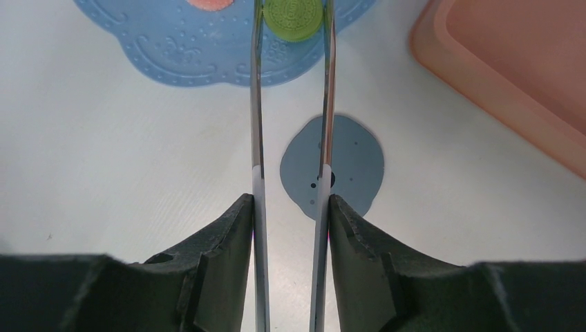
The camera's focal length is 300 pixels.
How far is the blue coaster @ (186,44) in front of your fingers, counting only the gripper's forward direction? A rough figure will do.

15 cm

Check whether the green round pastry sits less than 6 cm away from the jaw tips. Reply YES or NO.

NO

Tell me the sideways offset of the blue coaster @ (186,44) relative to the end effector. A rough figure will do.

left by 9 cm

